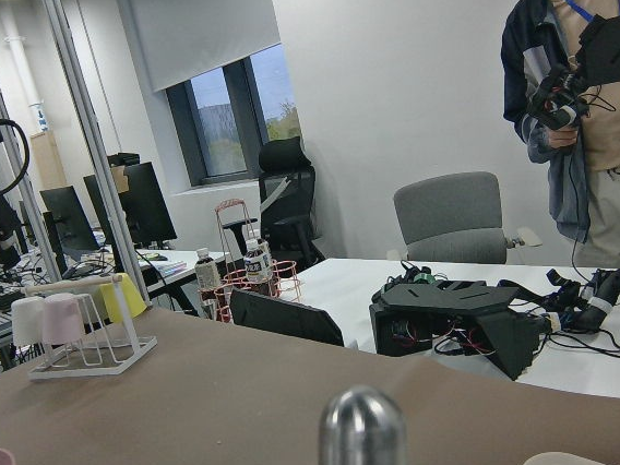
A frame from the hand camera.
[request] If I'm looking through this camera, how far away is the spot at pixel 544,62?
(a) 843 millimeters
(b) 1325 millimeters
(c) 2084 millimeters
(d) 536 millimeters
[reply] (b)
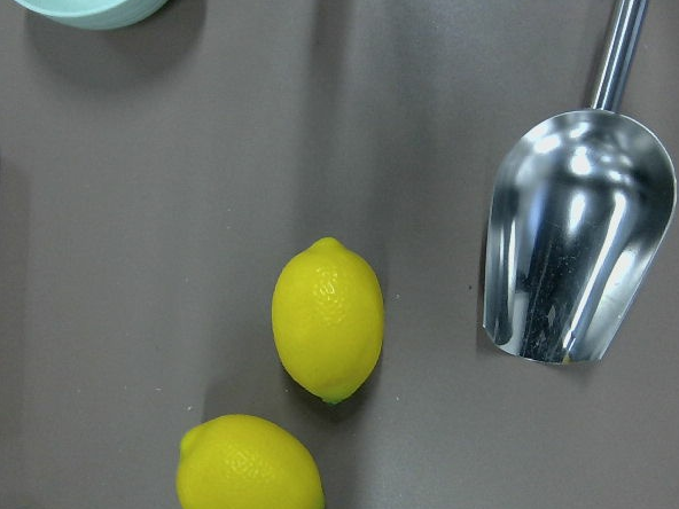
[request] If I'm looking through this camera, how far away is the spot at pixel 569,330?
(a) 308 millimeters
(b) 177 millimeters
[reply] (a)
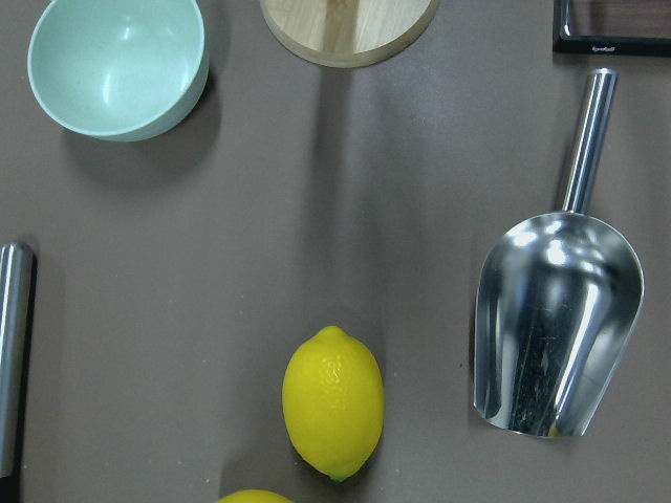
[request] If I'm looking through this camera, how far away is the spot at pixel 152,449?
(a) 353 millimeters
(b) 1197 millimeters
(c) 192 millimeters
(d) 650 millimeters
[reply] (a)
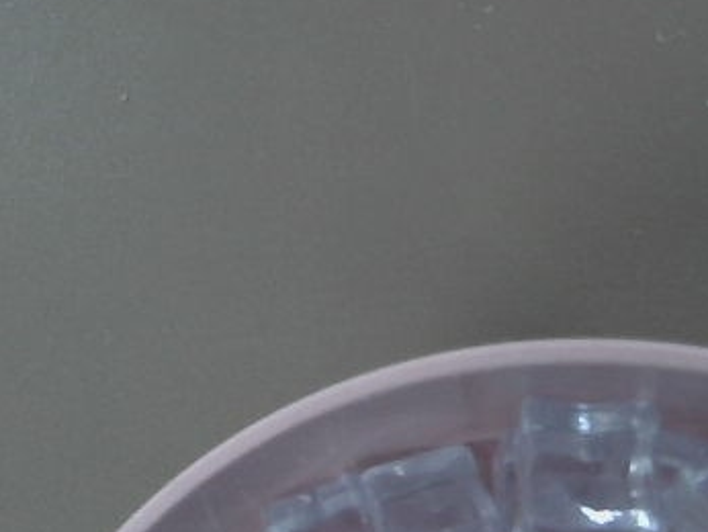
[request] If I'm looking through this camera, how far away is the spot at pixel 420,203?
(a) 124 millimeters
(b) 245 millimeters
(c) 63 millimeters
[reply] (b)
